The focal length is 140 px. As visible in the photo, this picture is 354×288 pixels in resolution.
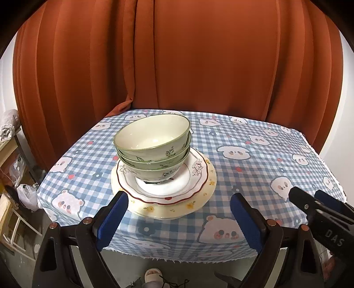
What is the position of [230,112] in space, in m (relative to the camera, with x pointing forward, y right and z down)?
(0.658, 0.277, -0.226)

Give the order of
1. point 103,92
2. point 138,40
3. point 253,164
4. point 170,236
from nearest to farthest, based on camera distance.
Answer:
point 170,236, point 253,164, point 138,40, point 103,92

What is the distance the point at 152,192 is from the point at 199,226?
0.106 meters

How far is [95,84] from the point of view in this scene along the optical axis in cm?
51.8

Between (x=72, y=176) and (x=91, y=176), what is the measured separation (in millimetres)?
66

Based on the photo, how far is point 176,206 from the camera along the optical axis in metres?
0.200

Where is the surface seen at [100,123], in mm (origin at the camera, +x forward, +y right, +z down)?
(526, -349, -139)

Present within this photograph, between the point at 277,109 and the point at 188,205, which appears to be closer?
the point at 188,205

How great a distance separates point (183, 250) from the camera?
228 mm

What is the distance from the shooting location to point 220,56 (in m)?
0.475

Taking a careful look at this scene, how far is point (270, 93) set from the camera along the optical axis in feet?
1.788

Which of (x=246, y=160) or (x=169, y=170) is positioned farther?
(x=246, y=160)

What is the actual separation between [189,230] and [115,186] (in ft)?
0.491

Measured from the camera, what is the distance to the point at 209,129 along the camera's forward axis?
52.6cm

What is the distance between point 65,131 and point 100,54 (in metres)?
0.521

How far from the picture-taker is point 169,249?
228mm

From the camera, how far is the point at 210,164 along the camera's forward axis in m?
0.289
